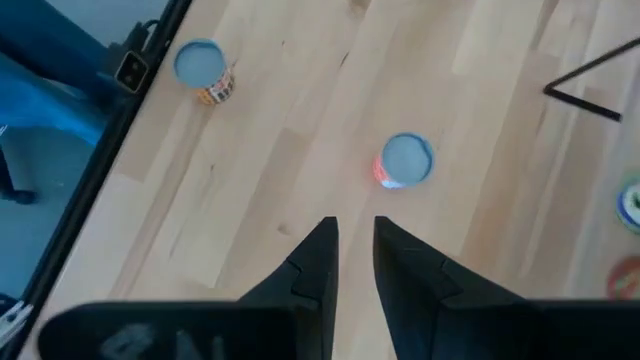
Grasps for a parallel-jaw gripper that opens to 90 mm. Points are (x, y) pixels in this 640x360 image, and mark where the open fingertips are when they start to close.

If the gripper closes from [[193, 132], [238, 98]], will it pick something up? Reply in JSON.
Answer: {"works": false, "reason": "misses"}

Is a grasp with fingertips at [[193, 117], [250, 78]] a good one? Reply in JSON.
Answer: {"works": false, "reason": "slips"}

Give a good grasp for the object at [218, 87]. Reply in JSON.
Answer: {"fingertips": [[180, 93], [234, 57]]}

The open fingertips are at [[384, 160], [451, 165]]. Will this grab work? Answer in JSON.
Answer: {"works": false, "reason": "finger_hits_object"}

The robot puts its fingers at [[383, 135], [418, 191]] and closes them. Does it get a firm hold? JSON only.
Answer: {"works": true}

